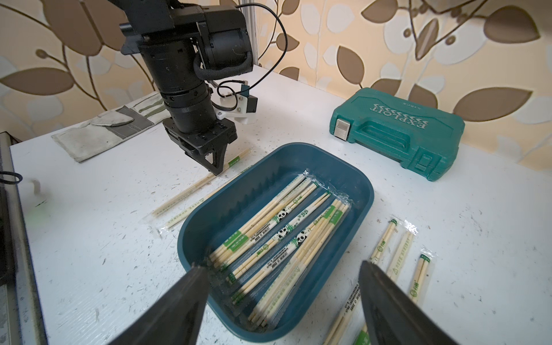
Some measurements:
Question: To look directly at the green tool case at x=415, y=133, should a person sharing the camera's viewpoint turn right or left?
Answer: right

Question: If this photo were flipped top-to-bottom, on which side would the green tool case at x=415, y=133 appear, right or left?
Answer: right

